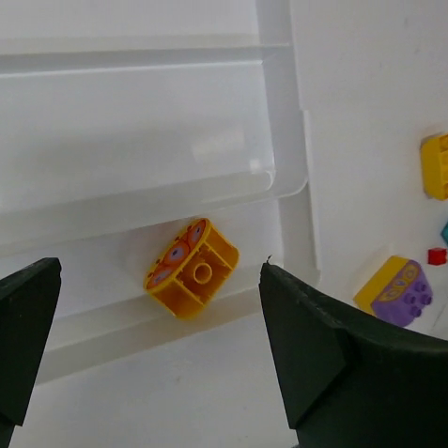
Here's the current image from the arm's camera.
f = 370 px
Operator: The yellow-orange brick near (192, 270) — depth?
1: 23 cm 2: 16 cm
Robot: 1
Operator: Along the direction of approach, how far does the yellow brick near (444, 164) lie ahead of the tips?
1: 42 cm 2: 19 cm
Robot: 2
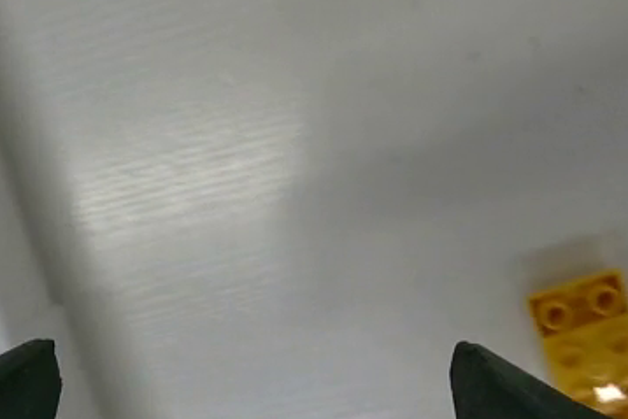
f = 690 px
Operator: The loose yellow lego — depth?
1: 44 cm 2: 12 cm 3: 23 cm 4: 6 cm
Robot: 3
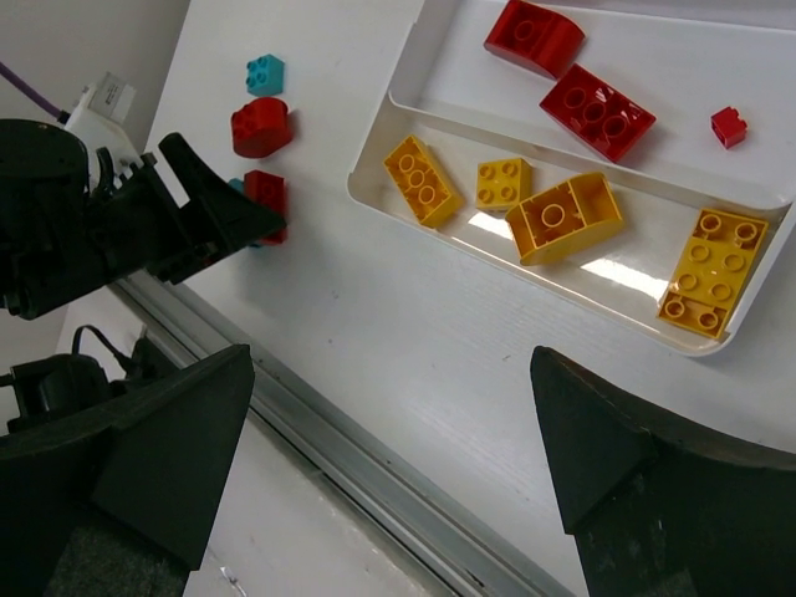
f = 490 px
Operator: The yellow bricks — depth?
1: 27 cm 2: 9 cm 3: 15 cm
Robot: 1
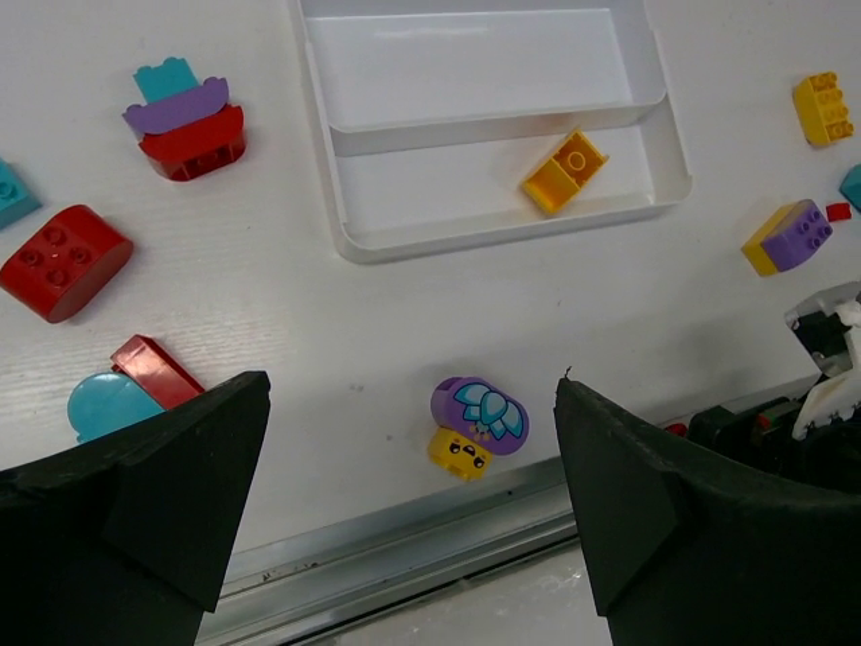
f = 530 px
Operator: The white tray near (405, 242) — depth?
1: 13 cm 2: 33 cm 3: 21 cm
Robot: 2
